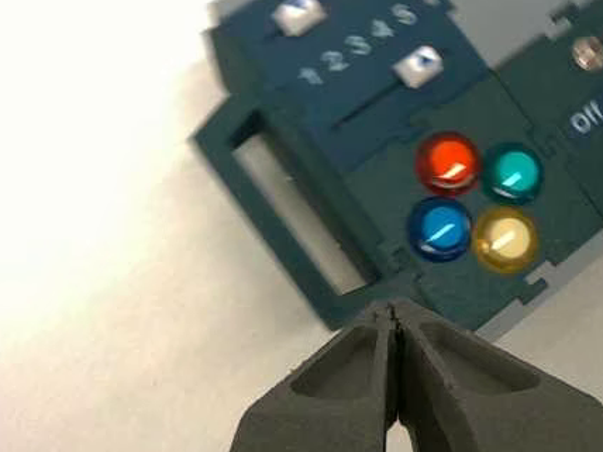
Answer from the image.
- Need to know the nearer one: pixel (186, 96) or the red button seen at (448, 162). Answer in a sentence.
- The nearer to the camera, of pixel (186, 96) and the red button seen at (448, 162), is the red button seen at (448, 162).
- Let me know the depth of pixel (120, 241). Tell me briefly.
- The camera is separated from pixel (120, 241) by 38.3 centimetres.
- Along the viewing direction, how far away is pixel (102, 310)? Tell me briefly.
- The range from the camera to pixel (102, 310) is 37.8 centimetres.
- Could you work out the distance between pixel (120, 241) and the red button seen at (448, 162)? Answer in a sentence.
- Between pixel (120, 241) and the red button seen at (448, 162), the distance is 20.6 centimetres.
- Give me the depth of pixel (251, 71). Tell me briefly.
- The z-distance from the camera to pixel (251, 71) is 30.8 centimetres.
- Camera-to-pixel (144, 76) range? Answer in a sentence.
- Relative to the camera, pixel (144, 76) sits at a depth of 39.5 centimetres.
